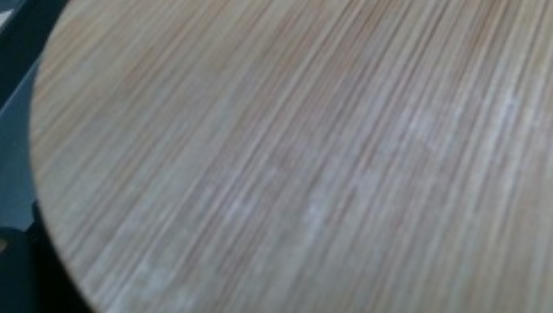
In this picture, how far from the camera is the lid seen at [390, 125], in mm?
65 millimetres
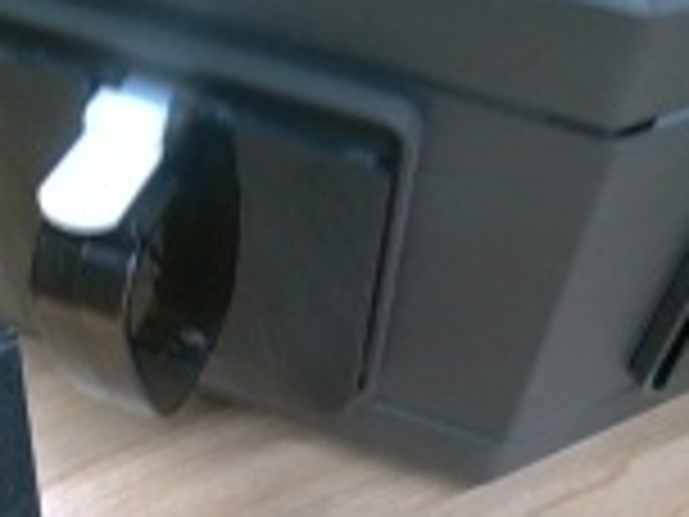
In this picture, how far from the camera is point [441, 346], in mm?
172 millimetres
